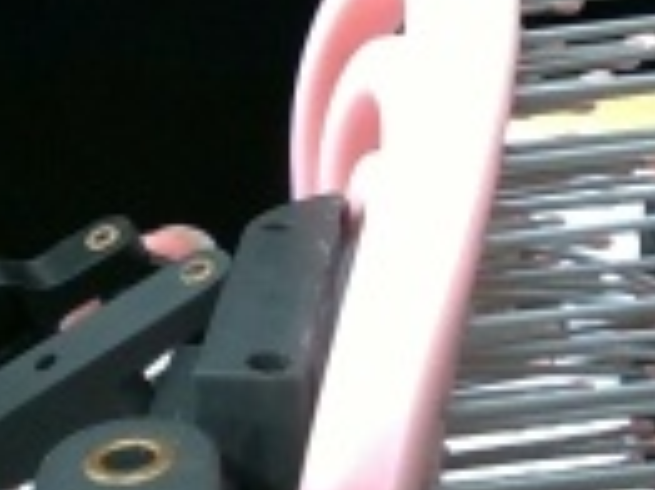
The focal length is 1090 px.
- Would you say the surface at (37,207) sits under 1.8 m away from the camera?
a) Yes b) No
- a
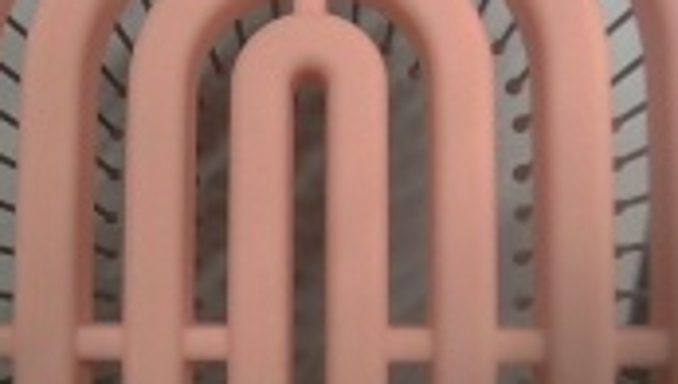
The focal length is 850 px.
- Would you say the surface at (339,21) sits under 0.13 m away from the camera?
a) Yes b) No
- a
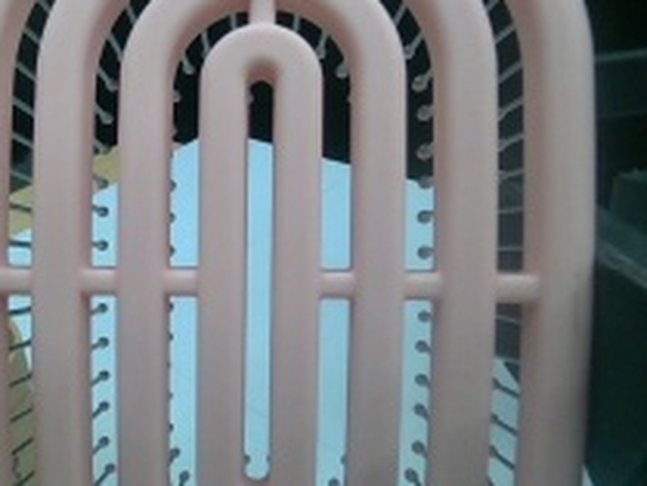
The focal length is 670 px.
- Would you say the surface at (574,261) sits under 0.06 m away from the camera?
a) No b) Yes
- a
